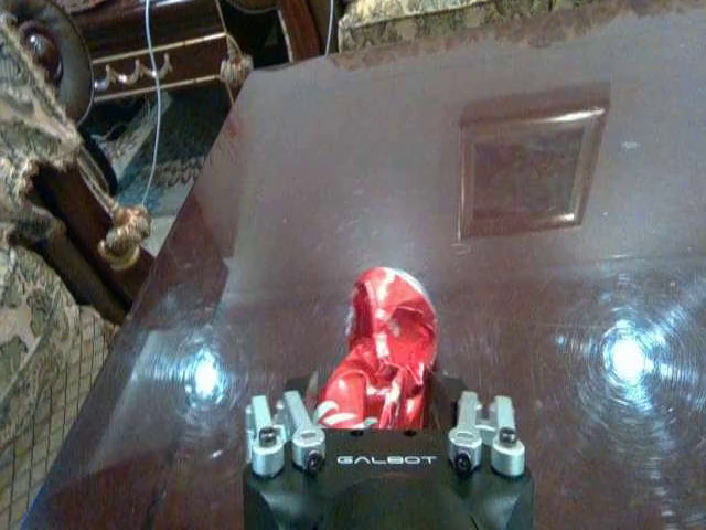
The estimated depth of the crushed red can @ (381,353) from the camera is 195mm.
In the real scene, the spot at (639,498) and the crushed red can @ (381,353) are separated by 130mm, point to point.
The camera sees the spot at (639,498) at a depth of 164mm.
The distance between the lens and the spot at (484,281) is 249mm.
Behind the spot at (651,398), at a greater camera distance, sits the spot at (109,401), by 60mm.
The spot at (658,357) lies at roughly 198mm from the camera.
